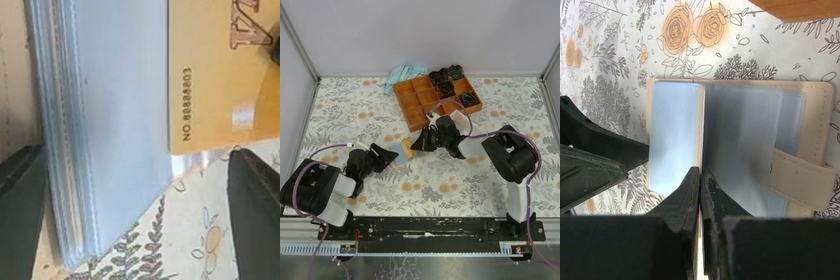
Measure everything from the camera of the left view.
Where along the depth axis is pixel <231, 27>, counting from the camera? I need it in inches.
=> It's roughly 7.5 inches from the lens.
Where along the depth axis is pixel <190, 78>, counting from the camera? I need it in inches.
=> It's roughly 7.4 inches from the lens.
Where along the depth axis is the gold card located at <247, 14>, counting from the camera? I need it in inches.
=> It's roughly 7.5 inches from the lens.
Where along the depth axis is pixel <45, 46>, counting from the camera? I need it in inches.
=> It's roughly 5.5 inches from the lens.
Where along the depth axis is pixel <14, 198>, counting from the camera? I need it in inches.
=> It's roughly 4.4 inches from the lens.
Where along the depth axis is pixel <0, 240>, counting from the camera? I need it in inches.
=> It's roughly 4.0 inches from the lens.
